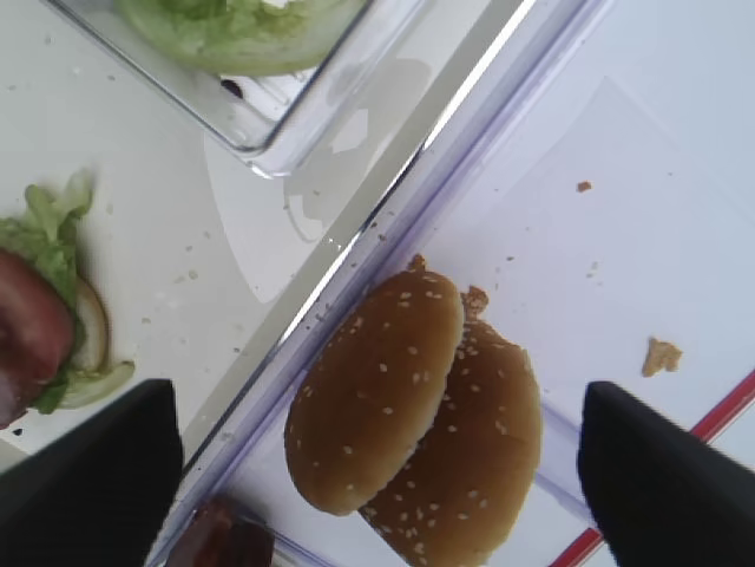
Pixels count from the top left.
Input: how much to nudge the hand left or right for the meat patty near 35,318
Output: 13 cm left
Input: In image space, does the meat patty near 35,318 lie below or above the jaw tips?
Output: above
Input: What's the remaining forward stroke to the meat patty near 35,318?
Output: 10 cm
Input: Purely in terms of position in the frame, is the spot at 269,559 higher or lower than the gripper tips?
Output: lower
